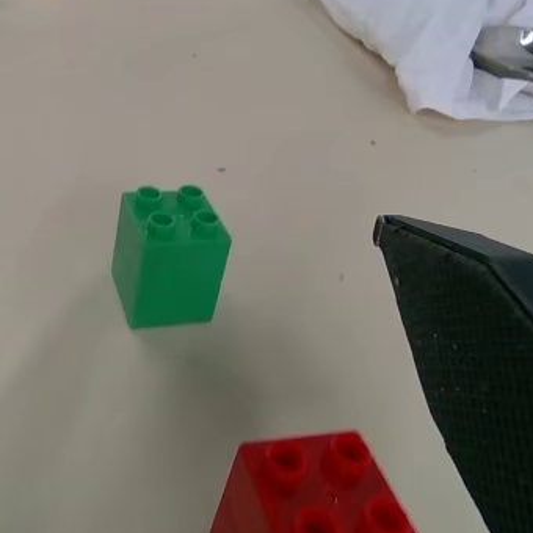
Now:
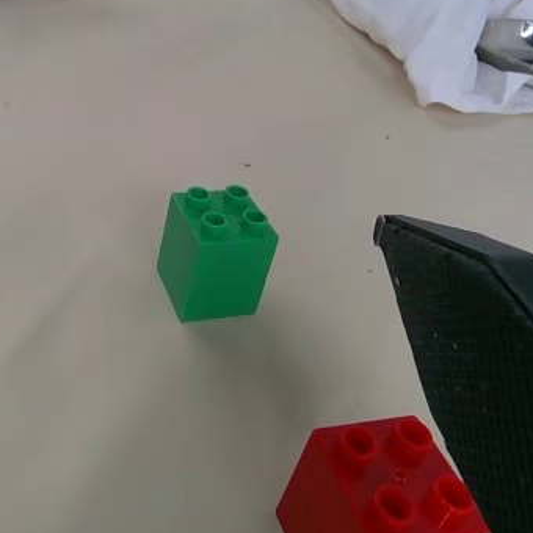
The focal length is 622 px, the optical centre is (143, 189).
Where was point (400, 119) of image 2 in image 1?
[388, 126]
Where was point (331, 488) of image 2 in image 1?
[254, 507]
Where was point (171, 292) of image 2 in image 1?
[122, 297]
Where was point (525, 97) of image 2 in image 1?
[522, 105]
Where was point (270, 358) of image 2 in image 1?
[222, 368]
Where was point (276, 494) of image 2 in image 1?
[211, 513]
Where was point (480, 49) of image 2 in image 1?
[476, 56]
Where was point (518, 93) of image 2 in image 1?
[514, 100]
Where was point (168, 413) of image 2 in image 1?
[104, 424]
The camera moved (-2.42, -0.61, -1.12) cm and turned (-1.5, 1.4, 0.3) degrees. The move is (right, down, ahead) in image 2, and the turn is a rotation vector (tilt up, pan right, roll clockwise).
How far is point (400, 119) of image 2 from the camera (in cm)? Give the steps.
In image 1: (388, 126)
Lens distortion: small
Corrected for the turn = (388, 126) rotated by (1.5, -1.4, -0.3) degrees = (371, 109)
Shift in x = 371 - 400 = -29 px
Pixels from centre = 371 - 143 = 228 px
Depth = (focal length * move right - pixels from centre * move ahead) / shift = (622 * (-2.42) - 228 * (-1.12)) / (-29) = (-1505.24 - (-255.36)) / (-29) = -1249.88 / (-29) = 43.1 cm
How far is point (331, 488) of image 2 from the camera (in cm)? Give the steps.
In image 1: (254, 507)
Lens distortion: small
Corrected for the turn = (254, 507) rotated by (1.5, -1.4, -0.3) degrees = (239, 485)
Shift in x = 239 - 331 = -92 px
Pixels from centre = 239 - 143 = 96 px
Depth = (focal length * move right - pixels from centre * move ahead) / shift = (622 * (-2.42) - 96 * (-1.12)) / (-92) = (-1505.24 - (-107.52)) / (-92) = -1397.72 / (-92) = 15.2 cm
